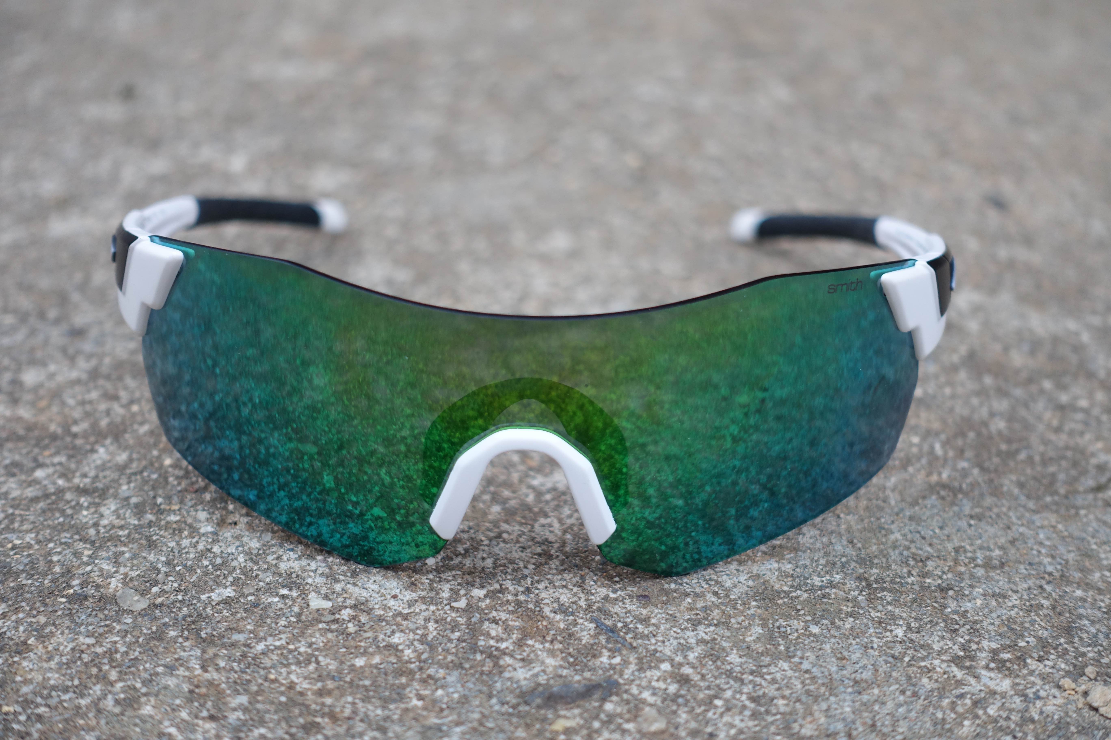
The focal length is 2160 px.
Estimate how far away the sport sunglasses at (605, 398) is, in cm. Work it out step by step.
Edge pixels: (118, 308), (945, 329)
Actual span ≈ 15.2 cm
Span in pixels = √((945 − 118)² + (329 − 308)²) = 827 px
Distance from the camera = focal length × actual span ÷ span in pixels = 2160 × 15.2 ÷ 827 = 39.7 cm
